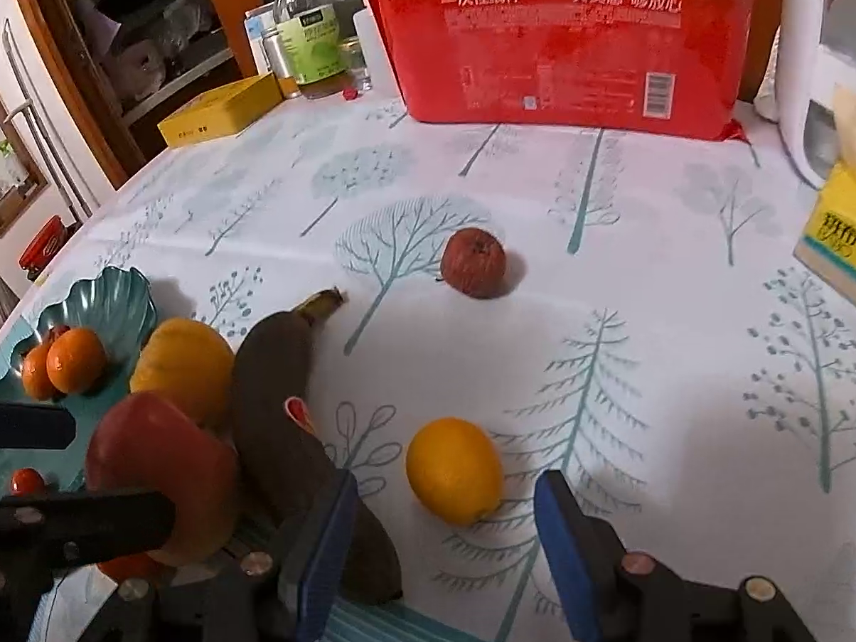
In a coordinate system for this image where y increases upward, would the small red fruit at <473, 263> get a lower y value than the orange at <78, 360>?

no

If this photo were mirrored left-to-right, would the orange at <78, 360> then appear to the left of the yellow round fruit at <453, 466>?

no

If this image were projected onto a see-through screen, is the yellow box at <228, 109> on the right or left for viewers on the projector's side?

left

